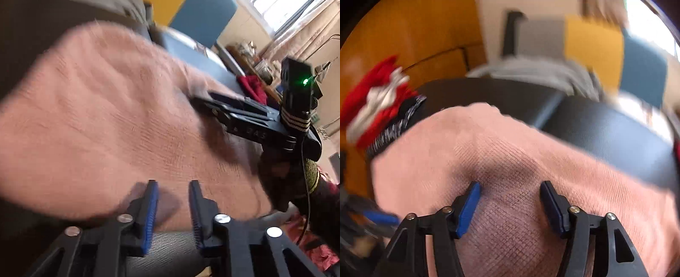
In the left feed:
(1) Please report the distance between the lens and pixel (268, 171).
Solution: Maybe 20.6cm.
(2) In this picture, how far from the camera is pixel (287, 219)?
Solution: About 24.5cm from the camera.
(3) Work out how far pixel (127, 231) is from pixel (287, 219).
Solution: About 31.1cm, straight-line.
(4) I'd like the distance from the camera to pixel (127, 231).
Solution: 7.3cm from the camera.
